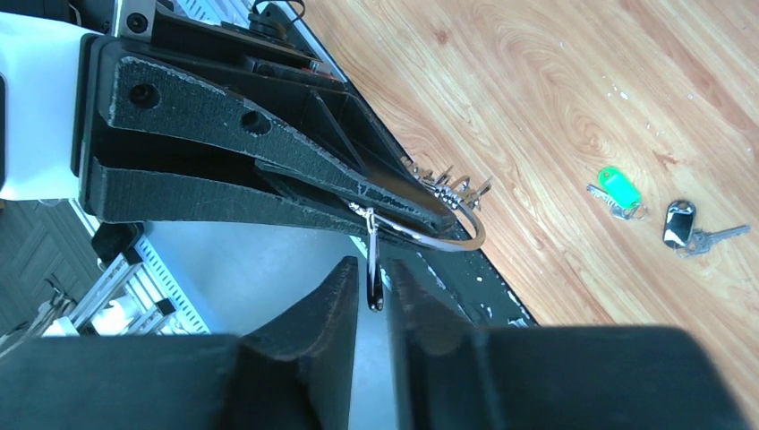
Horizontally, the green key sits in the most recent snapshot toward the right.
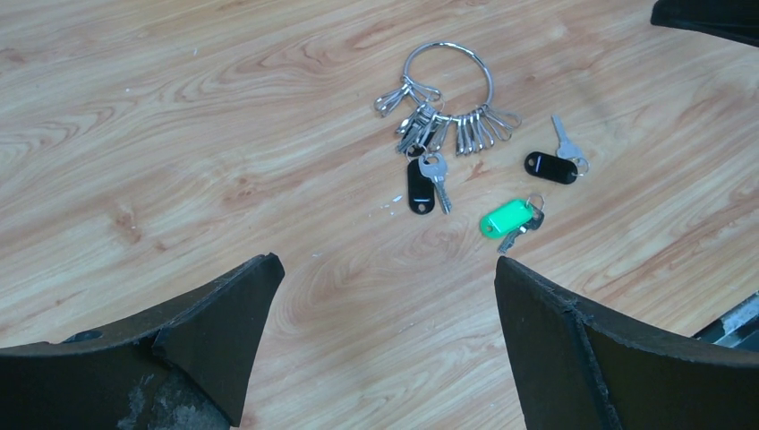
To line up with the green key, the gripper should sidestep right.
